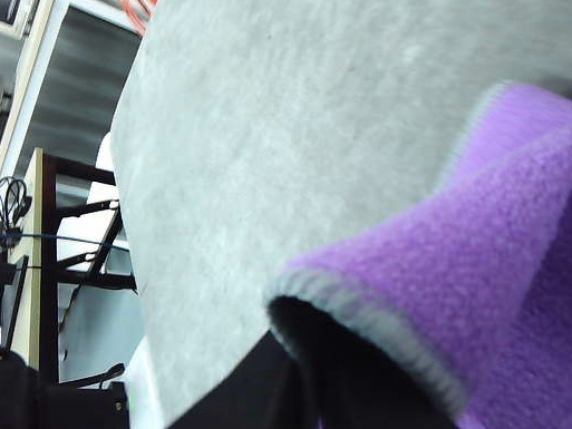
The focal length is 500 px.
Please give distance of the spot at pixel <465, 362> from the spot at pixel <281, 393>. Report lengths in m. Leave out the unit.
0.029
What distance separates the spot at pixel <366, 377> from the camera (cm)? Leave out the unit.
8.6
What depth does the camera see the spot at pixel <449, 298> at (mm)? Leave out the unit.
80
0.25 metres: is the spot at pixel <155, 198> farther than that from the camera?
yes
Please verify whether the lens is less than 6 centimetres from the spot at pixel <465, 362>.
no
